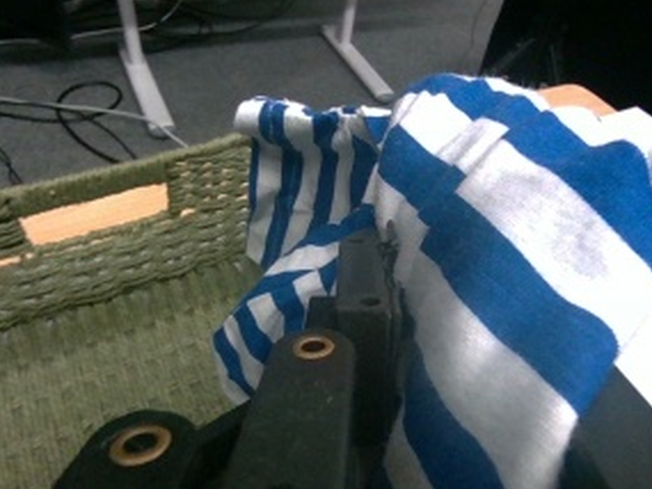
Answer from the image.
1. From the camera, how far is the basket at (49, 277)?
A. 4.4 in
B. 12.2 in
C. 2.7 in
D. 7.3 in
B
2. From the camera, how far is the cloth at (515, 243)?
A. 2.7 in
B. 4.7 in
A
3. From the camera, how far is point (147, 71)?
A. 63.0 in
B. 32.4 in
A
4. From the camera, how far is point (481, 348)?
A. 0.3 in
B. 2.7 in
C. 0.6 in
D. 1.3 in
B
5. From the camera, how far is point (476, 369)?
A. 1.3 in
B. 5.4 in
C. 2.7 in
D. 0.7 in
C
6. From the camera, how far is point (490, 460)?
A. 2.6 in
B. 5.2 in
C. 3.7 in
A
